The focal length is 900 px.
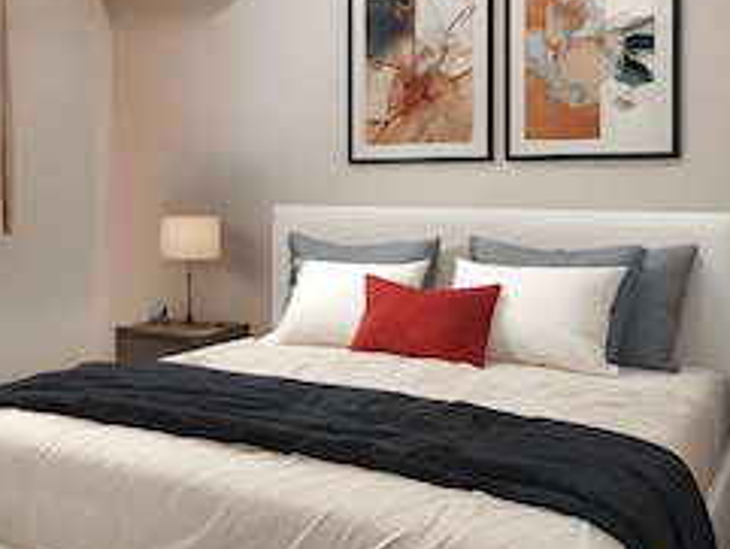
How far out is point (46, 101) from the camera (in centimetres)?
407

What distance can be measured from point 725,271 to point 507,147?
92 centimetres

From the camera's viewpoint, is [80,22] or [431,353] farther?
[80,22]

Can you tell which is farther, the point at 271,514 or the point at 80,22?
the point at 80,22

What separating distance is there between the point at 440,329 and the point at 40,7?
243 cm

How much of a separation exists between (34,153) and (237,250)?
3.30 feet

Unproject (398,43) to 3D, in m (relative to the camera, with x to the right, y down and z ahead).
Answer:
(0.14, -0.95, 3.62)

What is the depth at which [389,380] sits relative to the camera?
8.86 ft

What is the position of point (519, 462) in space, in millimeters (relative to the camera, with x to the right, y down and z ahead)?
(312, 367, 1876)

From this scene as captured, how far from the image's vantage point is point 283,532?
1846mm

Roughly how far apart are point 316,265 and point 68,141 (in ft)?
5.13

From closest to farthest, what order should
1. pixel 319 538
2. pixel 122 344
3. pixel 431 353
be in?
pixel 319 538, pixel 431 353, pixel 122 344

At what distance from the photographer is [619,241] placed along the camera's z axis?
3.15 metres

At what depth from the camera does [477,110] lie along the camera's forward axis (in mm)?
3490

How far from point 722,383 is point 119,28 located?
3.17 metres

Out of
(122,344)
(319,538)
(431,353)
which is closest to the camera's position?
(319,538)

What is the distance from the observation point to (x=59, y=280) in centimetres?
424

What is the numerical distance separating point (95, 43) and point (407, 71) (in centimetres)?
165

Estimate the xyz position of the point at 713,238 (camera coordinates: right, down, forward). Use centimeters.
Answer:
(115, -13, 299)

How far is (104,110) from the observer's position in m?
4.39

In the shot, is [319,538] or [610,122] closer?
[319,538]

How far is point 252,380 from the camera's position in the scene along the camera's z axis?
8.58 ft

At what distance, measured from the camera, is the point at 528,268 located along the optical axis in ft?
9.90
